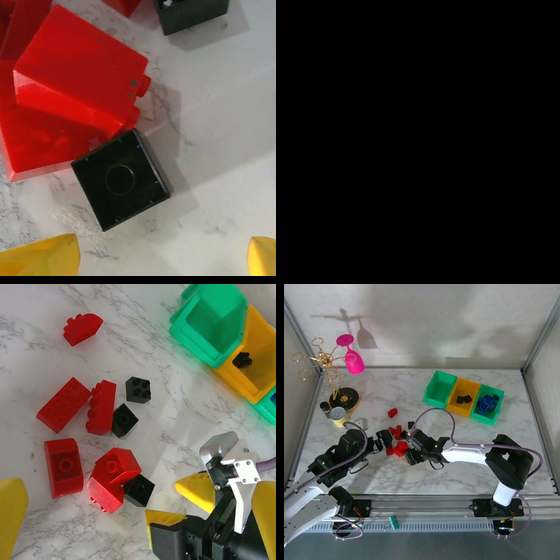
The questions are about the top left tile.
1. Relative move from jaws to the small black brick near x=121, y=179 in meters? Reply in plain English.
The move is 0.017 m to the left, 0.019 m up and 0.018 m forward.
